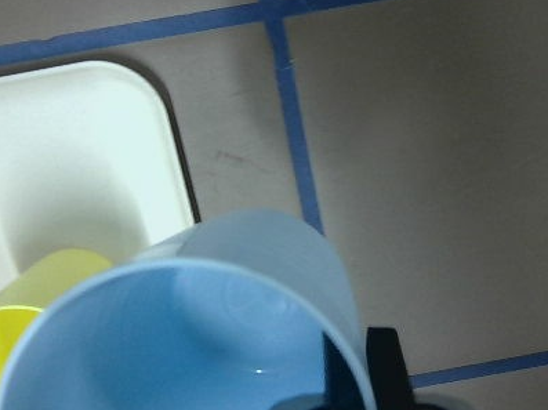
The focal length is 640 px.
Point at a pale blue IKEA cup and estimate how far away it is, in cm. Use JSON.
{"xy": [166, 345], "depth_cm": 20.7}
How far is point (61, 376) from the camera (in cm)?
16.0
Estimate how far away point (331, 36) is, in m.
0.339
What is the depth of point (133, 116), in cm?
34.0
